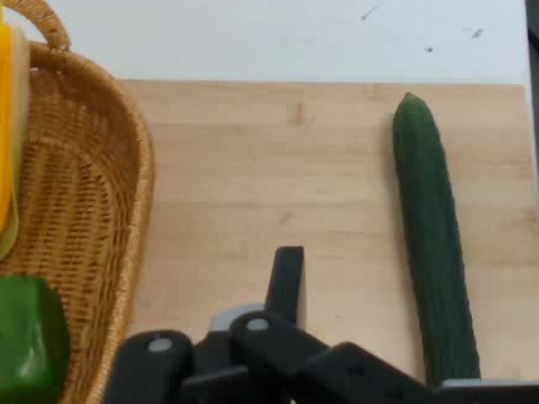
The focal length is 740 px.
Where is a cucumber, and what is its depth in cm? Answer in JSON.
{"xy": [433, 242], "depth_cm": 51.2}
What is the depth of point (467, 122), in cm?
60.4
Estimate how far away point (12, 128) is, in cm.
51.8
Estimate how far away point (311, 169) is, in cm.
58.3
